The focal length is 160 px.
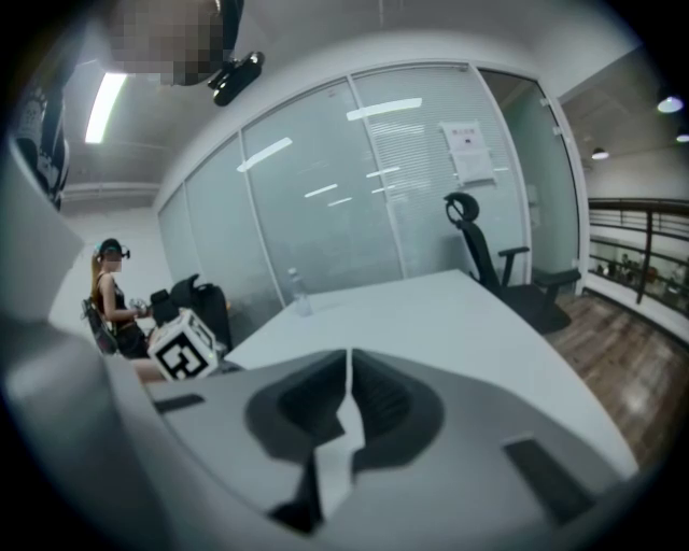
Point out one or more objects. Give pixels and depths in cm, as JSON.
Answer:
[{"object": "paper notice", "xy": [472, 150], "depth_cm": 80.8}]

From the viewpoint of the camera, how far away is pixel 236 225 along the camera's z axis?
1.317m

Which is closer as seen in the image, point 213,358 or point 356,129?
point 213,358

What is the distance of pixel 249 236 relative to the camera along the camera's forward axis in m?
1.317

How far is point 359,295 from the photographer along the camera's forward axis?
2.714ft

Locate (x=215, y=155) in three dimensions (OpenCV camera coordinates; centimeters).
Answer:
(-139.9, -122.1, 117.5)

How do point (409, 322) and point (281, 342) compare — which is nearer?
point (409, 322)

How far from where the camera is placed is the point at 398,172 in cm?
97.0

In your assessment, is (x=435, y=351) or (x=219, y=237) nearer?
(x=435, y=351)

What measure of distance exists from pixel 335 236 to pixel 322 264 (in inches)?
9.51

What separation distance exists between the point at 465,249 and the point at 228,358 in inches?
58.02

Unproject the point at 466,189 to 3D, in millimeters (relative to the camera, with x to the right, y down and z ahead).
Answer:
(811, -570, 904)

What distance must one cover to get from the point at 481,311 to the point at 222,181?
212.6cm

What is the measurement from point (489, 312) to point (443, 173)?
3.199ft

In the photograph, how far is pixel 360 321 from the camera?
58.1cm

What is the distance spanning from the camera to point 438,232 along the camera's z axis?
101.9cm

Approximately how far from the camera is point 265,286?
4.653ft

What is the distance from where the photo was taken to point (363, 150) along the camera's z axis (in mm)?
970
